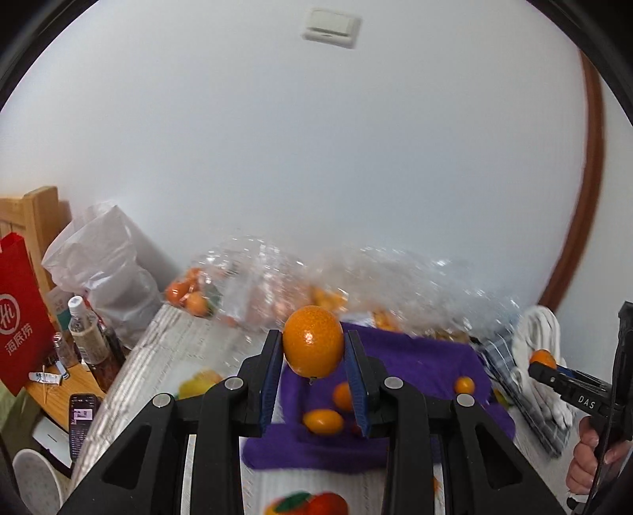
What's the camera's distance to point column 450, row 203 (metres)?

Point column 450, row 203 sits about 0.399 m away.

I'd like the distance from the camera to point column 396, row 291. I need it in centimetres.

Point column 396, row 291 sits about 41.4 cm away.

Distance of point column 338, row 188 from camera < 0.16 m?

no

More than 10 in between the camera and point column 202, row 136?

yes

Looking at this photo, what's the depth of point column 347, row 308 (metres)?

About 0.386 m.

